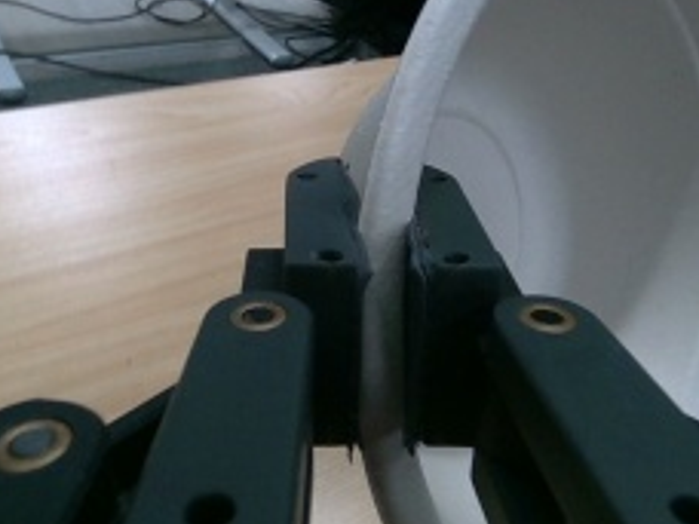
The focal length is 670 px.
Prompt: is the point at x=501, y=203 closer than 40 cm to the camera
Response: Yep.

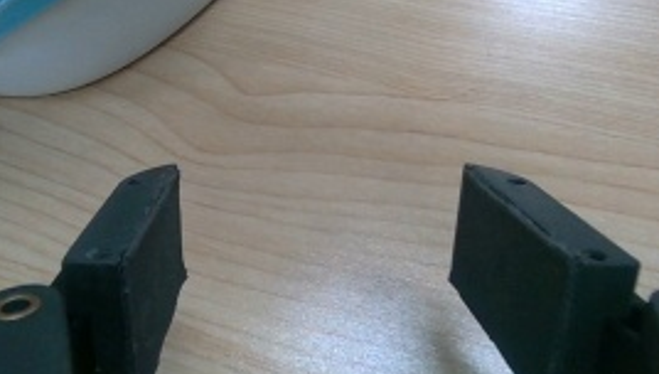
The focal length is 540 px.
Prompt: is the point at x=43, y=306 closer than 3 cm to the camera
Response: Nope.

